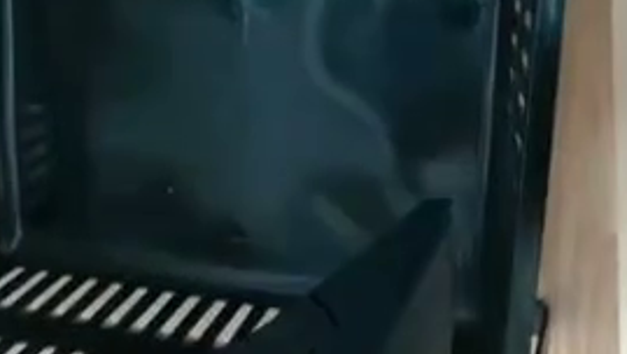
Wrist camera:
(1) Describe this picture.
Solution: A blurry close view of a dark, shiny surface with a slotted black part below it, a dark wedge shape in front and a light brown strip along one side.
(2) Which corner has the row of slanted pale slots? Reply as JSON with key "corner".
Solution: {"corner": "bottom left"}
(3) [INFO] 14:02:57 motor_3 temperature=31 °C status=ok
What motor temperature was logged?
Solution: 31 °C
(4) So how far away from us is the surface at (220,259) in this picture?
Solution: 227mm
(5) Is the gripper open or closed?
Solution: Can't tell from this view
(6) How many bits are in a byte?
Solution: Eight bits
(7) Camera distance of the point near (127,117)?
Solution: 225mm
